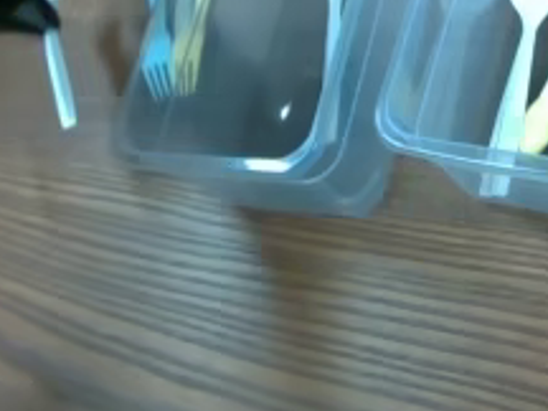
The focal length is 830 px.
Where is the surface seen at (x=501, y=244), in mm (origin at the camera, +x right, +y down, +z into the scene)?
(119, 21, 427)

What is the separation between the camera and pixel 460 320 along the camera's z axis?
0.42 m

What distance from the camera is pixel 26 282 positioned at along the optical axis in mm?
589

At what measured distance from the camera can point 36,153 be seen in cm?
63.3

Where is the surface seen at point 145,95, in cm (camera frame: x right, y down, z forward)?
(-7.6, -6.8, 50.8)

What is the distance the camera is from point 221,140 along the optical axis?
0.54 metres

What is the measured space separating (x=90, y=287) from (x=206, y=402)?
12.4cm

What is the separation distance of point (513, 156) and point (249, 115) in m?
0.24

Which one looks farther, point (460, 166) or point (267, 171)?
point (267, 171)

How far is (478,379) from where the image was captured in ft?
1.35

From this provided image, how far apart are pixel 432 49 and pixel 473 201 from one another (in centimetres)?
8.6

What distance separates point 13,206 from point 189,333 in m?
0.19

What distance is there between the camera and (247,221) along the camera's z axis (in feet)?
1.69

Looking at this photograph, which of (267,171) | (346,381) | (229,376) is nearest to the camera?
(267,171)

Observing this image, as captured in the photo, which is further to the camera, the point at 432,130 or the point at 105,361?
the point at 105,361

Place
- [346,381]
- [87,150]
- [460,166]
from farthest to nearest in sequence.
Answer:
[87,150] → [346,381] → [460,166]

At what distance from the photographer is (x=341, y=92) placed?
43.0cm

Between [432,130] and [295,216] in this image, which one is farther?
[295,216]

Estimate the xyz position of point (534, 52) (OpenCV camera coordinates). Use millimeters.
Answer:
(145, -85, 441)

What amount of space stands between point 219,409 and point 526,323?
179 millimetres

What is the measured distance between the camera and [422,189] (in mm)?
461

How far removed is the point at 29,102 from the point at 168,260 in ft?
0.68

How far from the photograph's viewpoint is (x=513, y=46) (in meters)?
0.45
